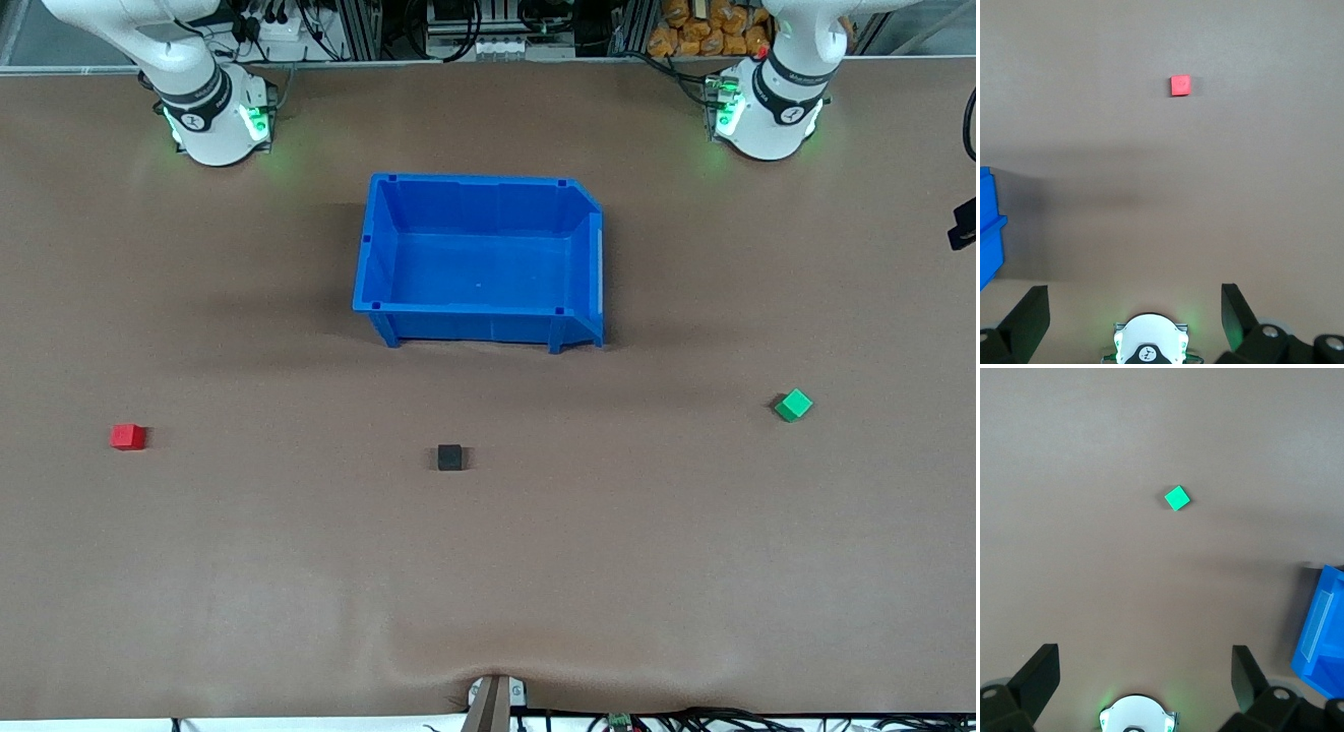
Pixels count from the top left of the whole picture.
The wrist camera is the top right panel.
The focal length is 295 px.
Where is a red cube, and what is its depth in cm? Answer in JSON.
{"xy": [1181, 85], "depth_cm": 55.6}
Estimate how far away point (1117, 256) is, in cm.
69.3
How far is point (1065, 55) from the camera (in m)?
0.571
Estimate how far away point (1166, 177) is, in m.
0.632
